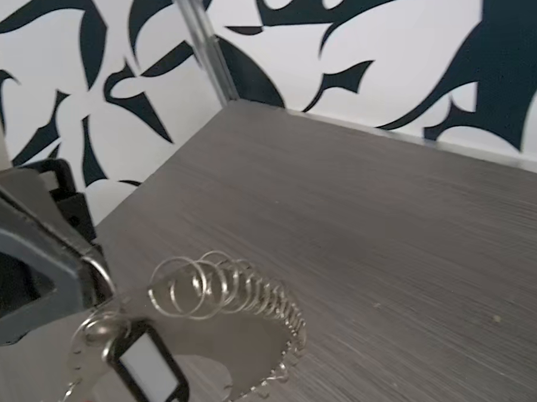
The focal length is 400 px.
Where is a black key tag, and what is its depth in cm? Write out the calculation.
Position in the image: (141, 361)
Endpoints: (129, 390), (172, 357)
Size in the image = sqrt((172 - 129)**2 + (390 - 357)**2) = 54 px
Physical size ~ 2.0 cm
Distance = focal length * physical size / size in the image = 400 * 2.0 / 54 = 14.8 cm
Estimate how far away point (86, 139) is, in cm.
69.0
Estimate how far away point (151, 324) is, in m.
0.154
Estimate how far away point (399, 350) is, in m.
0.359
